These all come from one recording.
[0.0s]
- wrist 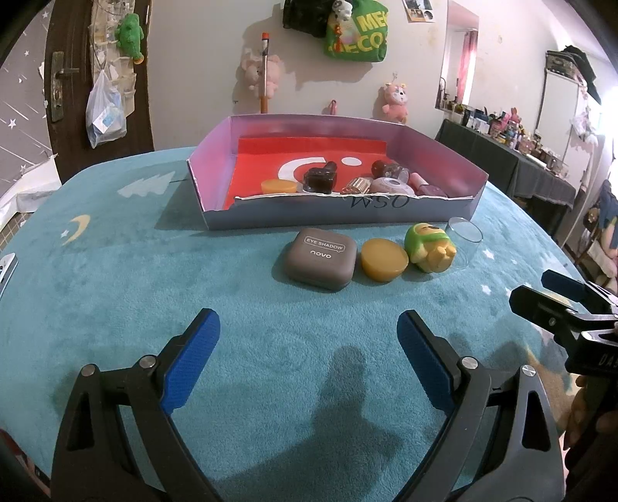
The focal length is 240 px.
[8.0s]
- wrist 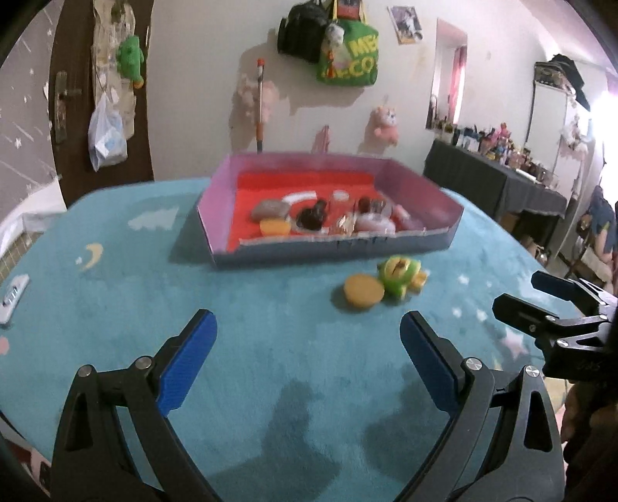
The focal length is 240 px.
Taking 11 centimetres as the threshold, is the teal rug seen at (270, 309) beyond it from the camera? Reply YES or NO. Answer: YES
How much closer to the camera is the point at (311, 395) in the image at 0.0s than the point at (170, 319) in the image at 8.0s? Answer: 7.2 centimetres
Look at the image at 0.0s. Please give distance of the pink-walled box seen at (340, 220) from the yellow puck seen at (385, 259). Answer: about 6.5 centimetres
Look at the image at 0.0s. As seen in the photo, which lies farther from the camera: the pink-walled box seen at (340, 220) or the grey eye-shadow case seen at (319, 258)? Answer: the pink-walled box
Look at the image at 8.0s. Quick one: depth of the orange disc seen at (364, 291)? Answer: about 20.6 centimetres
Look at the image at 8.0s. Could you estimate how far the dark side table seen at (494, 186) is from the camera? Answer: about 90.1 centimetres
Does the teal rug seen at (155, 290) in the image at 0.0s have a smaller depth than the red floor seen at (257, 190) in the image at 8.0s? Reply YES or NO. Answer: YES
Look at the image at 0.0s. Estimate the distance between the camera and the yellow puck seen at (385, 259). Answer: about 16.7 centimetres
